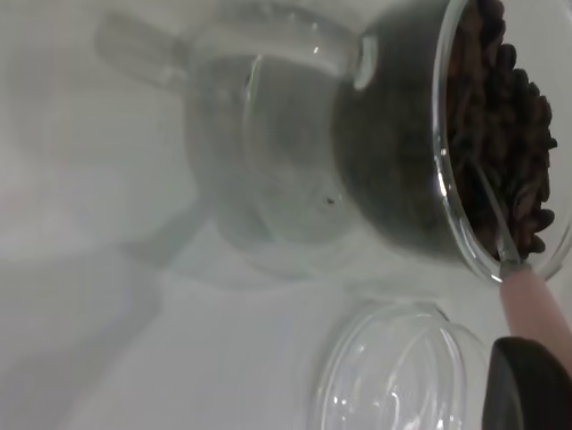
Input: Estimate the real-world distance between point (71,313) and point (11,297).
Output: Roughly 17 millimetres in a straight line.
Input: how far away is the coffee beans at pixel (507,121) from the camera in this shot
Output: That's 205 millimetres.
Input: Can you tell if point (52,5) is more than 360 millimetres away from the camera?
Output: no
